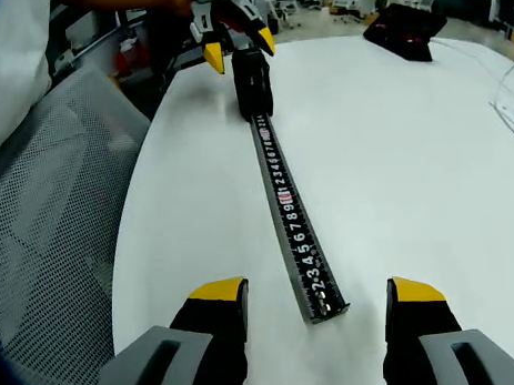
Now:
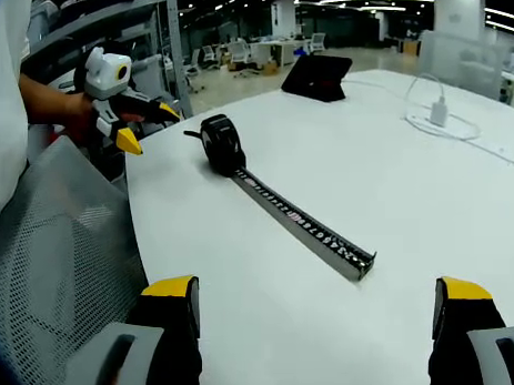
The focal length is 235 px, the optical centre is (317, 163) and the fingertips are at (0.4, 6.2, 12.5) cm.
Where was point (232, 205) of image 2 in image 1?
[234, 157]
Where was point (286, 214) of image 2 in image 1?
[277, 191]
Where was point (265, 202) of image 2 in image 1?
[265, 165]
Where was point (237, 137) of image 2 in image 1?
[265, 75]
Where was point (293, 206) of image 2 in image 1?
[292, 183]
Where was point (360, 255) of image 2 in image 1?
[331, 292]
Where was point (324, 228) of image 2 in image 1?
[310, 229]
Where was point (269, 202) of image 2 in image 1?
[268, 166]
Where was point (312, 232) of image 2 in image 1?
[292, 229]
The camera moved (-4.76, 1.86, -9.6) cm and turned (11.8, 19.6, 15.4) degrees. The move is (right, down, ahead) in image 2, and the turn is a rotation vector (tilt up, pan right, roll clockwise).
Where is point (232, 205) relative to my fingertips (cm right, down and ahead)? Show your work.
In image 1: (234, 157)
Lens distortion: small
With the camera's turn undone = (234, 157) rotated by (-11.8, -19.6, -15.4) degrees = (132, 251)
Disparity in x = 132 - 232 = -100 px
Pixels from centre = 132 - 317 = -185 px
Depth = (focal length * move right - pixels from centre * move ahead) / disparity = (235 * (-4.76) - (-185) * (-9.6)) / (-100) = (-1118.6 - 1776) / (-100) = -2894.6 / (-100) = 28.9 cm
Right of the camera: about -11.1 cm
Down from the camera: about 5.5 cm
Offset = (right, down, depth) - fingertips = (-11.1, 5.5, 28.9) - (0.4, 6.2, 12.5) = (-11.5, -0.7, 16.4) cm
Between the fingers? no
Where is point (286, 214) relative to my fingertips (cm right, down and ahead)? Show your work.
In image 1: (277, 191)
Lens distortion: small
With the camera's turn undone = (277, 191) rotated by (-11.8, -19.6, -15.4) degrees = (200, 273)
Disparity in x = 200 - 286 = -86 px
Pixels from centre = 200 - 317 = -117 px
Depth = (focal length * move right - pixels from centre * move ahead) / disparity = (235 * (-4.76) - (-117) * (-9.6)) / (-86) = (-1118.6 - 1123.2) / (-86) = -2241.8 / (-86) = 26.1 cm
Right of the camera = (x - centre x) * depth / focal length = (286 - 317) * 26.1 / 235 = -3.4 cm
Down from the camera = (y - centre y) * depth / focal length = (214 - 163) * 26.1 / 235 = 5.7 cm
Offset = (right, down, depth) - fingertips = (-3.4, 5.7, 26.1) - (0.4, 6.2, 12.5) = (-3.8, -0.5, 13.6) cm
Between the fingers? no
